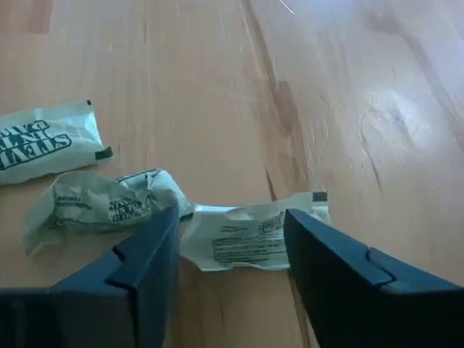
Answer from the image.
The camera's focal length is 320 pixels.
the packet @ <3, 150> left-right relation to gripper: Left
